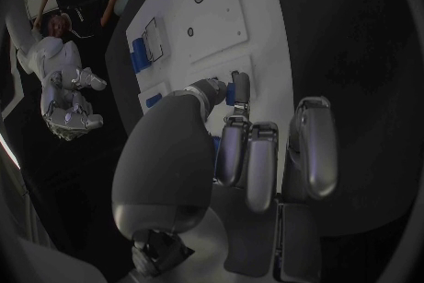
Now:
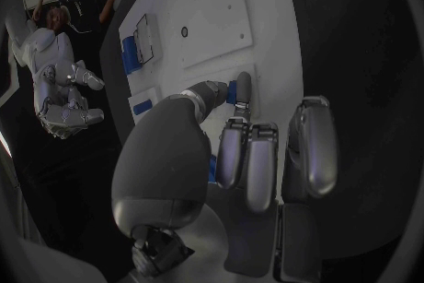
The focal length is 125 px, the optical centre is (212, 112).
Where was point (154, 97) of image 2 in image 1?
[164, 90]
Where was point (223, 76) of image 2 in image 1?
[224, 67]
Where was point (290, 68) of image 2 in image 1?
[279, 57]
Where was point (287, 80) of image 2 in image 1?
[278, 67]
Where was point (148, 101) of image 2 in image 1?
[158, 95]
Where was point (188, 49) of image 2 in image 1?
[194, 46]
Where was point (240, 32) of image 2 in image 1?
[237, 30]
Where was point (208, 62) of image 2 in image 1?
[211, 56]
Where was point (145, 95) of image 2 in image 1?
[155, 90]
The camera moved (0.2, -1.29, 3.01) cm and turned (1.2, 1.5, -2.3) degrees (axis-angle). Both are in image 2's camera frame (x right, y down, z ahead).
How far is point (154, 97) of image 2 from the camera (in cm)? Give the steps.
Match in image 1: (164, 90)
Lens distortion: small
With the camera's turn undone = (164, 90) rotated by (-1.2, -1.5, 2.3) degrees = (161, 90)
Parallax in x = 161 - 154 = 7 px, too small to triangulate
Estimated depth ≈ 23.0 cm
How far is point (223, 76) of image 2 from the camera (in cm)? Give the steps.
Match in image 1: (224, 67)
Lens distortion: too large to triangulate
Estimated depth ≈ 15.2 cm
